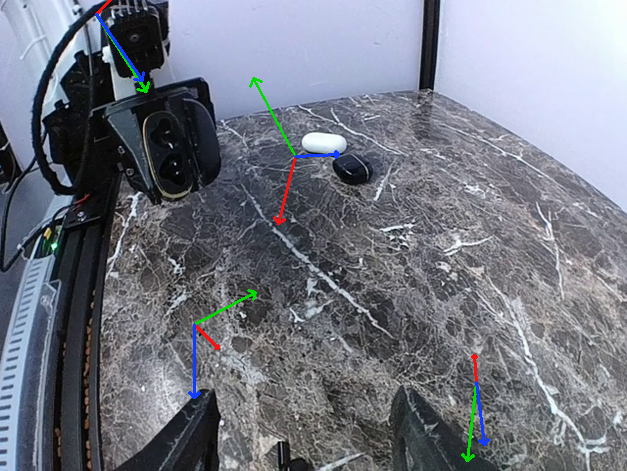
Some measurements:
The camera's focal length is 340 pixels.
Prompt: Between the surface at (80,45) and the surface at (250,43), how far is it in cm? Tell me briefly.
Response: Best guess: 40.7 centimetres.

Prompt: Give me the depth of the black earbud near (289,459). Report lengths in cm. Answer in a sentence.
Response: Its depth is about 18.4 centimetres.

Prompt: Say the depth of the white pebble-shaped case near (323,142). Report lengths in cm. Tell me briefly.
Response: Maybe 47.5 centimetres.

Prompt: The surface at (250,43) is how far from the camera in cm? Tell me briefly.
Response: Roughly 59.5 centimetres from the viewpoint.

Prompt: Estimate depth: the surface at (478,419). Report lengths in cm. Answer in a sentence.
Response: Its depth is about 19.2 centimetres.

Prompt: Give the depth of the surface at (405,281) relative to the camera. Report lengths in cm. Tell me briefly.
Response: Close to 29.6 centimetres.

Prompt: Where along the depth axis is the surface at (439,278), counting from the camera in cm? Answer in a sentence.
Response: The camera is 29.5 centimetres from the surface at (439,278).

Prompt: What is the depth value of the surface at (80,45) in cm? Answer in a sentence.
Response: I'd estimate 25.7 centimetres.

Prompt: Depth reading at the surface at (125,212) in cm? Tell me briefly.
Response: About 40.4 centimetres.

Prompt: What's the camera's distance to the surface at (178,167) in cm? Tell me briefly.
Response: Somewhere near 18.1 centimetres.

